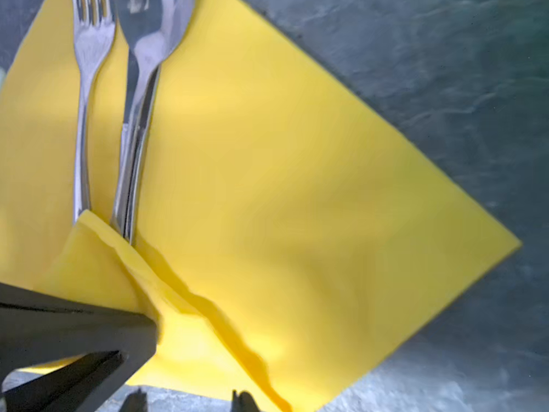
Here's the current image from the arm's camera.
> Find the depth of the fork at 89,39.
0.150 m
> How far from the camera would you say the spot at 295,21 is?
0.137 m
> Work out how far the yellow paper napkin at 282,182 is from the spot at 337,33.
0.050 m
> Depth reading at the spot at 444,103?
0.130 m
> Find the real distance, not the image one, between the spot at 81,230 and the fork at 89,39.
0.080 m
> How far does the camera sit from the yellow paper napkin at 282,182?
0.138 m
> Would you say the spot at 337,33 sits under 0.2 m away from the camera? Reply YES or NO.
YES
